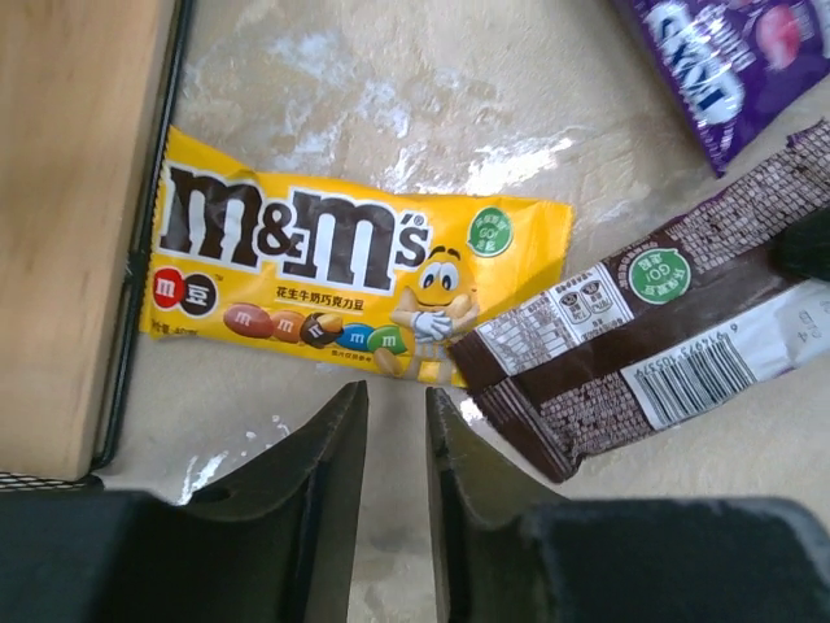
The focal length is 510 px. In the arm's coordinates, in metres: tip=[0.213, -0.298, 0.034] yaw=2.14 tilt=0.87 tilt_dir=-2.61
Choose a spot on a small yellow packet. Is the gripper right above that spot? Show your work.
Small yellow packet: at (332, 271)
Spot straight below the gripper: (394, 388)
Gap right in the picture ≈ -0.020 m
Gap up in the picture ≈ 0.038 m
Picture right, in the arm's axes = (cos(yaw), sin(yaw)) = (cos(2.14), sin(2.14)) = (-0.539, 0.842)
Picture up, in the arm's axes = (-sin(yaw), cos(yaw)) = (-0.842, -0.539)
Move = gap right * picture right + gap up * picture up = -0.020 * (-0.539, 0.842) + 0.038 * (-0.842, -0.539) = (-0.021, -0.037) m
Target = tip + move = (0.213, -0.298) + (-0.021, -0.037) = (0.192, -0.335) m
Length of the move = sqrt((-0.021)^2 + (-0.037)^2) = 0.043 m
Lined up (within 0.02 m)? 0.043 >= 0.02, so no
